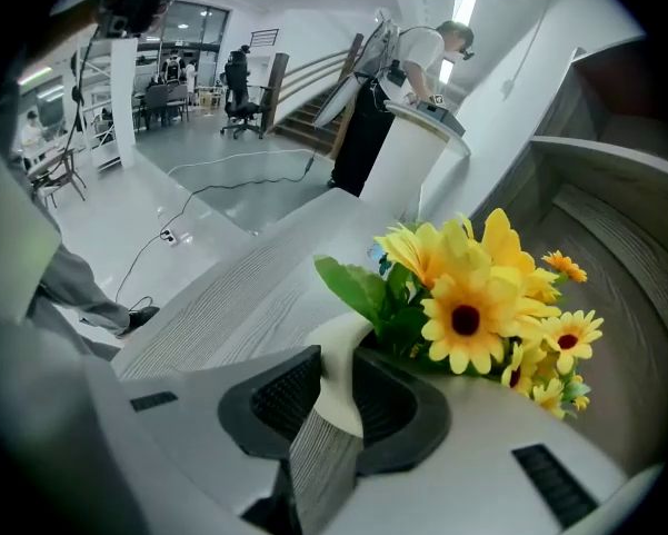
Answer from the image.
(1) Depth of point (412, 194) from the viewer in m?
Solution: 0.815 m.
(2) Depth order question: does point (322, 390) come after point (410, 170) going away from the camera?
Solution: No.
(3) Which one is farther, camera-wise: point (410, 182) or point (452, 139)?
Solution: Point (410, 182).
